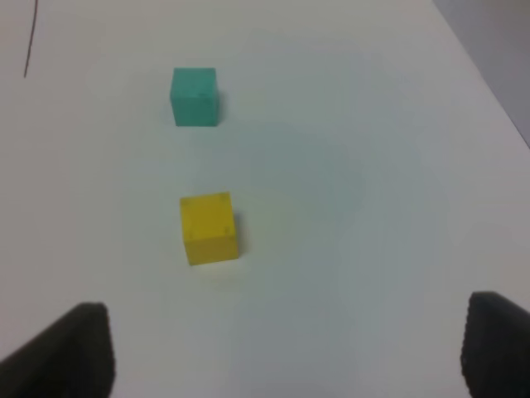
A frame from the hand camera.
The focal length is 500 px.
quick check: the teal cube at (195, 97) left or right of the tool tip -> Left
Tell me the sideways distance I'd have to cover to line up with the yellow cube at (209, 228). -> Left: 4.5cm
The yellow cube at (209, 228) — depth? -> 37.8cm
Please estimate how far the teal cube at (195, 97) lies ahead of the gripper tips along its pointing axis. -> 36.6cm
